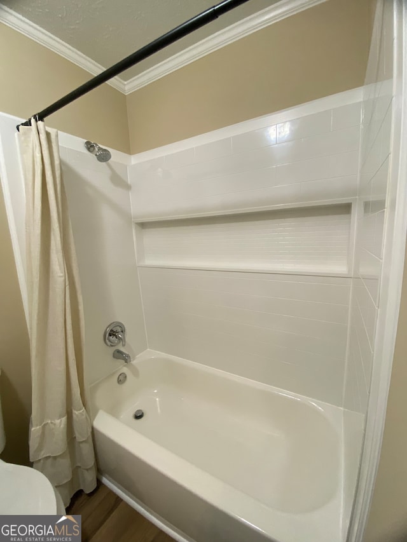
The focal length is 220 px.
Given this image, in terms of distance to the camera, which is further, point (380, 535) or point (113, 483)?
point (113, 483)

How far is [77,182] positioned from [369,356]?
1.63 metres

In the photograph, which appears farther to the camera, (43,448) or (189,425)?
(189,425)

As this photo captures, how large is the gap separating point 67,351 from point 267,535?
1.03m

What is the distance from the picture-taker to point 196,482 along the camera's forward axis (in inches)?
33.6

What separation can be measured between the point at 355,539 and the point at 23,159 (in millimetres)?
1703

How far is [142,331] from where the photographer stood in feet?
6.07

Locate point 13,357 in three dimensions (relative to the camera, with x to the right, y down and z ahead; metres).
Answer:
(-0.97, 0.44, 1.12)

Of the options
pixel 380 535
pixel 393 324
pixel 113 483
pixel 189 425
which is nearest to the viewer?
pixel 393 324

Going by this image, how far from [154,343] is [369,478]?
5.23ft

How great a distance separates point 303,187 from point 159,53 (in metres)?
1.22

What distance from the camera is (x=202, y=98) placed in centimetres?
134

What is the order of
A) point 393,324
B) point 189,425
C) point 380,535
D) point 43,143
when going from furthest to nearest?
point 189,425
point 43,143
point 380,535
point 393,324

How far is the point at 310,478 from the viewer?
102 cm

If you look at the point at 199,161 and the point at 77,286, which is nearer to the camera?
the point at 77,286

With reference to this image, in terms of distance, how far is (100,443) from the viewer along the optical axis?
116 centimetres

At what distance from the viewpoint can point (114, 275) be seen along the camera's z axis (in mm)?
1604

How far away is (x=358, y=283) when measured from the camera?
88 centimetres

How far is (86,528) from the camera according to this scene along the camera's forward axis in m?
1.06

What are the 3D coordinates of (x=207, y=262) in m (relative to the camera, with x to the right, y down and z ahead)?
(0.03, -0.06, 1.53)

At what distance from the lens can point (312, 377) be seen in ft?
4.11

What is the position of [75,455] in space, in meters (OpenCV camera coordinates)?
(-0.67, 0.97, 1.15)

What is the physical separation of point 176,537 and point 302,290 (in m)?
1.32
